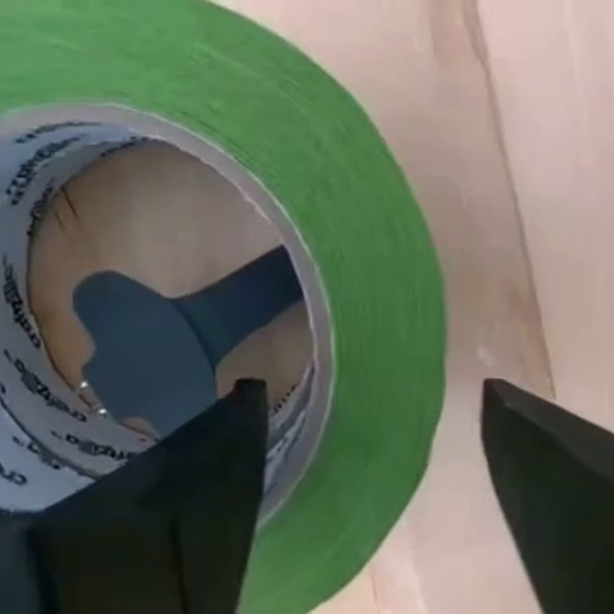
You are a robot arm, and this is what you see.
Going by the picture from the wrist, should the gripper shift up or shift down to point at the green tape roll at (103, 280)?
Up
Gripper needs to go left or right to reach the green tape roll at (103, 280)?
Left
